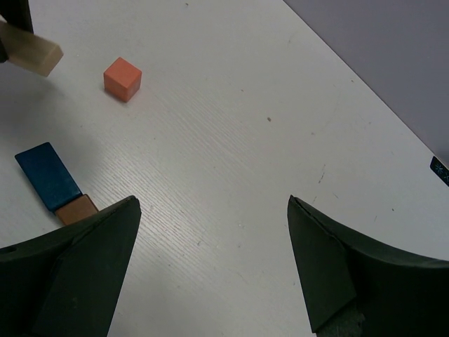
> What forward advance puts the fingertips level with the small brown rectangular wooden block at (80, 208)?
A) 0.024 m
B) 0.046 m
B
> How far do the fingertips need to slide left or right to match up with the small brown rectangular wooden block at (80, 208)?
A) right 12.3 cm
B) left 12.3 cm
B
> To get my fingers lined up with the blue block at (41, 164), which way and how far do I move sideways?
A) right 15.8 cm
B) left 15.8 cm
B
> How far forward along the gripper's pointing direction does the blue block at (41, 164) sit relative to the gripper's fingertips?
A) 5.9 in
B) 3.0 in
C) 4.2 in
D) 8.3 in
B
